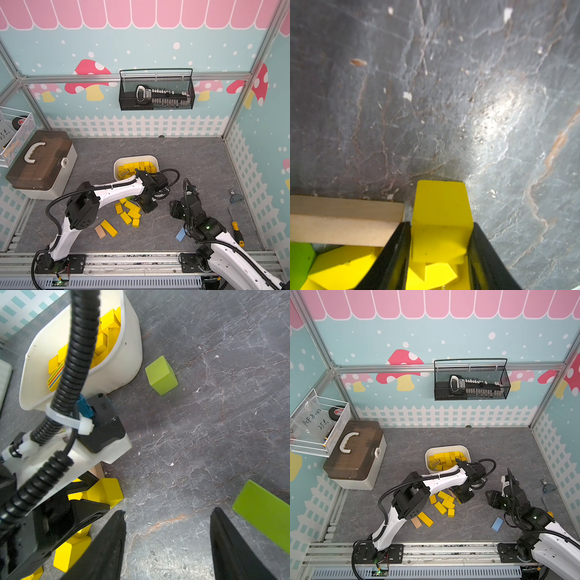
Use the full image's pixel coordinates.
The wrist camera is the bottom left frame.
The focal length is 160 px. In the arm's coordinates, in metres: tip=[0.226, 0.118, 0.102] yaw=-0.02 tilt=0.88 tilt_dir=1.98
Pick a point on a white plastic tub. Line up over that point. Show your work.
White plastic tub: at (123, 364)
Going straight down, the gripper lands at: (206, 506)
Error right in the picture ≈ -0.093 m
Error up in the picture ≈ 0.171 m
Picture right, in the arm's axes = (cos(yaw), sin(yaw)) = (cos(-0.02), sin(-0.02)) = (1.000, -0.020)
Picture up, in the arm's axes = (-sin(yaw), cos(yaw)) = (0.020, 1.000)
Move = error right × picture right + error up × picture up = -0.093 × (1.000, -0.020) + 0.171 × (0.020, 1.000) = (-0.090, 0.173) m
New position = tip + move = (0.226, 0.118) + (-0.090, 0.173) = (0.136, 0.291) m
Length of the move = √((-0.090)² + 0.173²) = 0.195 m
Lined up to begin with (within 0.02 m)? 0.195 ≥ 0.02, so no
